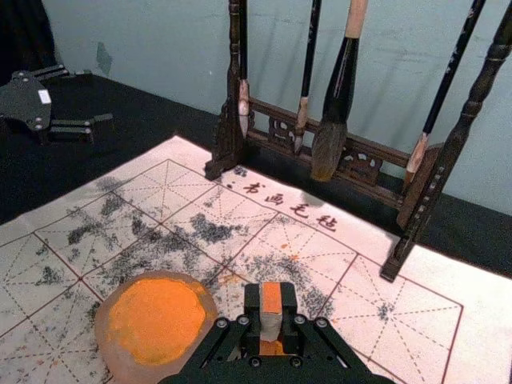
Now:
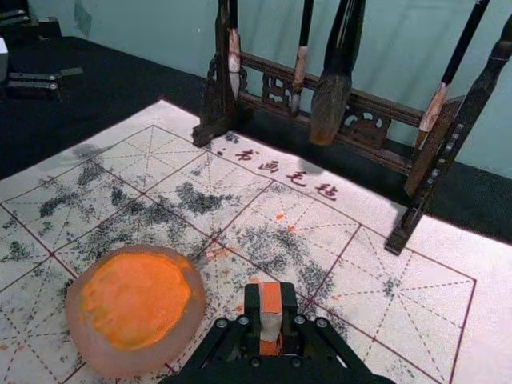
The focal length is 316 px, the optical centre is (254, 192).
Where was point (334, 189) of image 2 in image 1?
[333, 220]
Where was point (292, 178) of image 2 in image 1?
[295, 210]
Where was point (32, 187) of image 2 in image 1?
[60, 217]
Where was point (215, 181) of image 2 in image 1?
[225, 212]
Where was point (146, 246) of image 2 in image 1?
[164, 272]
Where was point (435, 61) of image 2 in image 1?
[423, 105]
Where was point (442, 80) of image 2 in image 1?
[423, 130]
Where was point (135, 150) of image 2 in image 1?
[152, 183]
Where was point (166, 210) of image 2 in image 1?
[182, 238]
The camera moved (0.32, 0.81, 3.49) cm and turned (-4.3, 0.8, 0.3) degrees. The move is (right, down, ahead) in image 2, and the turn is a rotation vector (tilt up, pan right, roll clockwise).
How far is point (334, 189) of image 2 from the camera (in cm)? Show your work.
Match in image 1: (333, 220)
Lens distortion: small
Without the rotation = (333, 220) rotated by (4.3, -0.8, -0.3) degrees = (328, 196)
Parallax in y = 196 - 189 = 7 px, too small to triangulate
Estimated depth ~ 33.4 cm
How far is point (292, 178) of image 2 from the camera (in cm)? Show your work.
Match in image 1: (295, 210)
Lens distortion: small
Without the rotation = (295, 210) rotated by (4.3, -0.8, -0.3) degrees = (290, 186)
Parallax in y = 186 - 178 = 8 px, too small to triangulate
Estimated depth ~ 34.5 cm
